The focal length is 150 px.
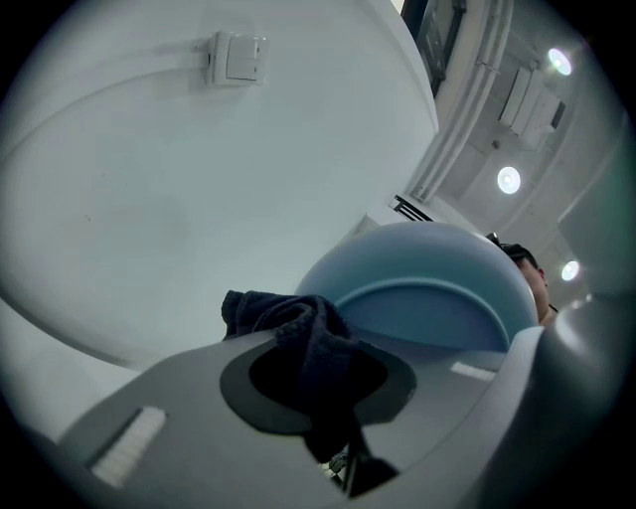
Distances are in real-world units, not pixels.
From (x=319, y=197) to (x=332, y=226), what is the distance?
333 mm

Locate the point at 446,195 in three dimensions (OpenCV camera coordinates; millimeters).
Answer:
(2739, -1154, 2342)

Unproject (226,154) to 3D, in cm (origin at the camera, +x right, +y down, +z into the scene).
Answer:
(-16.6, -18.9, 23.8)

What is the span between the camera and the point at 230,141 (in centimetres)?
22.6

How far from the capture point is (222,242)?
1.219ft

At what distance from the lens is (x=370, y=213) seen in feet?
4.340

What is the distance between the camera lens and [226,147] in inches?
8.98

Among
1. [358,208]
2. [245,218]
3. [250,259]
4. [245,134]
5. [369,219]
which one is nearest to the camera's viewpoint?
[245,134]

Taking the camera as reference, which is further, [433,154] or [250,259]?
[433,154]

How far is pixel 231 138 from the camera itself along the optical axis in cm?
22.3

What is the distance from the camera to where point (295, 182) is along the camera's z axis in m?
0.438

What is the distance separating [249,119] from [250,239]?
0.325 m

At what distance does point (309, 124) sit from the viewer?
32.0 cm

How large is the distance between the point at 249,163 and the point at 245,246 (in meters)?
0.255

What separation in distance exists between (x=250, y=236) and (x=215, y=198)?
0.585ft

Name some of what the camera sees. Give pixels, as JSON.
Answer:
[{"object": "dark navy terry cloth", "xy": [298, 323]}]

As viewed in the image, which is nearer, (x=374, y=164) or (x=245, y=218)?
(x=245, y=218)

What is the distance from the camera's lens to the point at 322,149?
41.6cm
